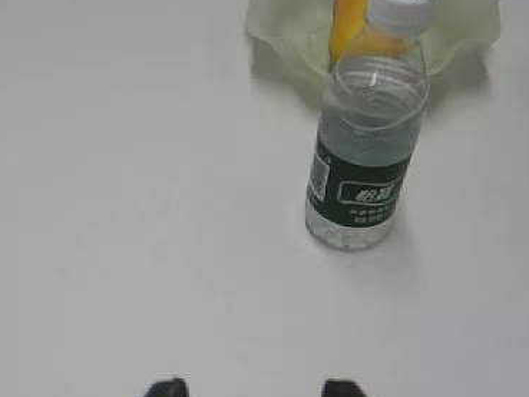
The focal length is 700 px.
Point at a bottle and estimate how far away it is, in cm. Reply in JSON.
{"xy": [374, 99], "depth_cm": 37.2}
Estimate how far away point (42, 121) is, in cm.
53.2
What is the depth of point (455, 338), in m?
0.412
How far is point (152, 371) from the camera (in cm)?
39.0
